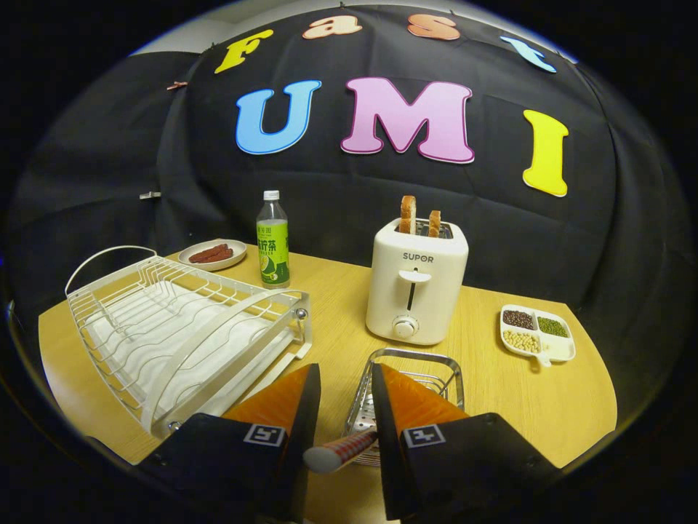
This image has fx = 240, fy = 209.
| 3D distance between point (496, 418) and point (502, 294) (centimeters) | 49.8 |
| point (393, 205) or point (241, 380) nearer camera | point (241, 380) |
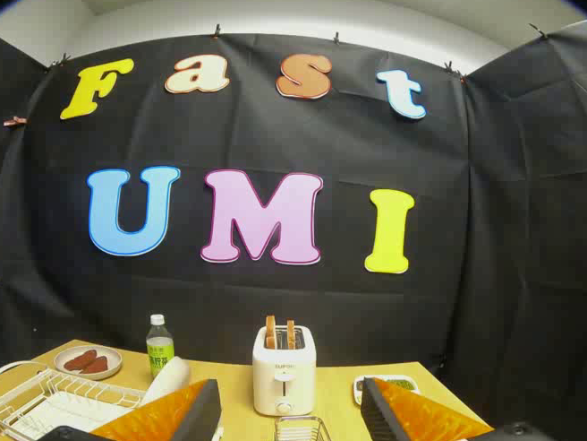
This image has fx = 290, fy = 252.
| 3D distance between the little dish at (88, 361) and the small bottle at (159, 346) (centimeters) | 27.2 |
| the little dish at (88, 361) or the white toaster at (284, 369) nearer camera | white toaster |
